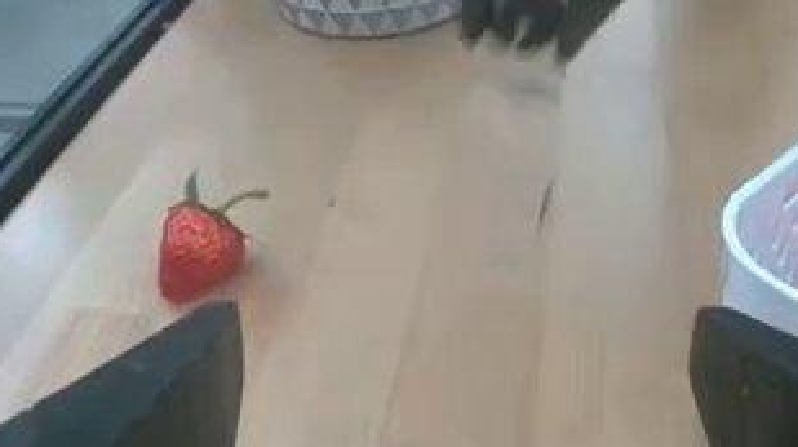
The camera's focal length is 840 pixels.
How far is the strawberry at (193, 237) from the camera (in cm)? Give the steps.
Actual size ≈ 3.1 cm
Edge pixels: (163, 227), (243, 255)
Size in pixels = √((243 - 163)² + (255 - 227)²) = 85 px
Depth = focal length · actual size / size in pixels = 840 · 3.1 / 85 = 30.6 cm
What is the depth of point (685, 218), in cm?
33.4
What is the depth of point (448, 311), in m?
0.305
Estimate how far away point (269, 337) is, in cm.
30.1
